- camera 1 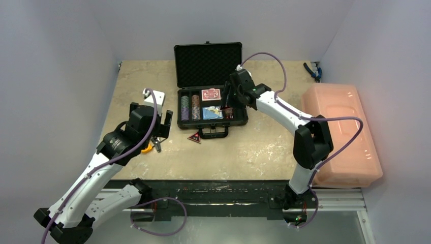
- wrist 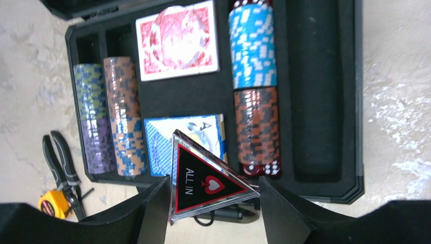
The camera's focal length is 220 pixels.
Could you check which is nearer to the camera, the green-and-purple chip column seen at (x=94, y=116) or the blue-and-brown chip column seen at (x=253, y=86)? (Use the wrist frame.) The blue-and-brown chip column
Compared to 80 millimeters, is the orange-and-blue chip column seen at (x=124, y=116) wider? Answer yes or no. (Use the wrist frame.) No
